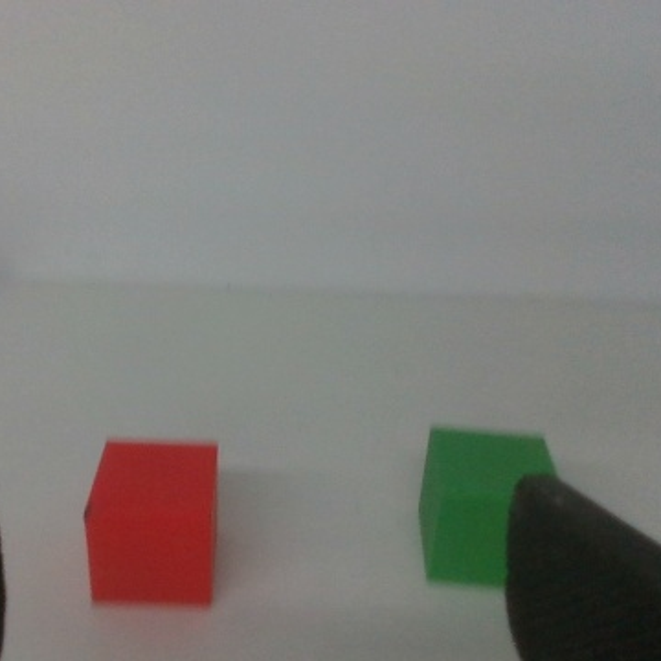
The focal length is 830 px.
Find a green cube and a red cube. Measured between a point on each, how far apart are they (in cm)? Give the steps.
Green cube: pixel (483, 505), depth ~ 36.5 cm
Red cube: pixel (151, 524), depth ~ 34.6 cm
Difference in the image plane ~ 14.4 cm
Depth difference = 36.5 - 34.6 = 1.9 cm
Distance = sqrt(difference in the image plane**2 + depth difference**2) = sqrt(14.4**2 + 1.9**2) = 14.5 cm
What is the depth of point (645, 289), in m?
0.655
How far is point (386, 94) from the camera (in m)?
0.597
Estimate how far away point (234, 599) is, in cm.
37.2
